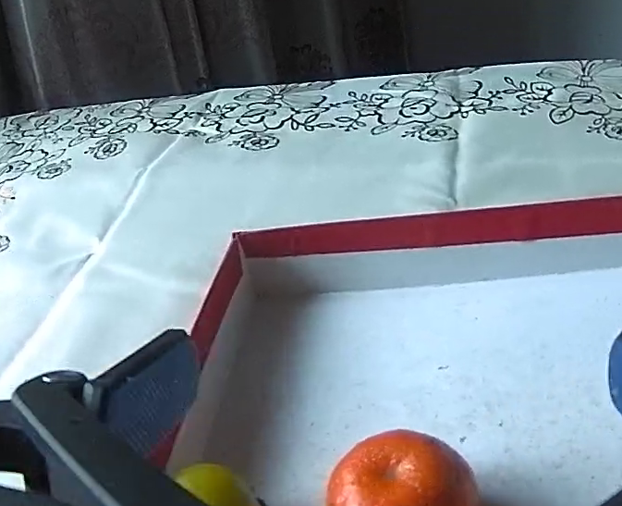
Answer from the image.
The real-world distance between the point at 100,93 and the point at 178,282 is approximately 49.0 centimeters.
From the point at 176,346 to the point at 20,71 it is 64.3 centimeters.
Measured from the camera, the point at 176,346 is 13.7 centimeters away.
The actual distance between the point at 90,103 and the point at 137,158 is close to 31.7 centimeters.
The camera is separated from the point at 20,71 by 67.5 centimeters.
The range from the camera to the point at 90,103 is 74.1 centimeters.
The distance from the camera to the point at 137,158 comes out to 47.0 centimeters.
